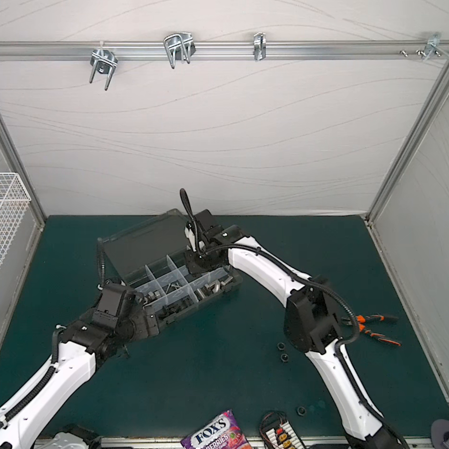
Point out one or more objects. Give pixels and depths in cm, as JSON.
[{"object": "black parallel charging board", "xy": [277, 434], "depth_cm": 77.8}]
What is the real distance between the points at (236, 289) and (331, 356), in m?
0.420
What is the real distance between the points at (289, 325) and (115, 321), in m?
0.319
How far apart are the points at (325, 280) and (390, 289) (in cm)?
55.9
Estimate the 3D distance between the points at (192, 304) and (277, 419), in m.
0.362
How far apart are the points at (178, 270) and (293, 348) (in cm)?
44.9
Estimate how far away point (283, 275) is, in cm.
66.9
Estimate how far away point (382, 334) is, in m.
0.946
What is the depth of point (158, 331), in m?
0.789
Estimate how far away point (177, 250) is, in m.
1.094
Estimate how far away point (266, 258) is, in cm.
70.0
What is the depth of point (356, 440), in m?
0.669
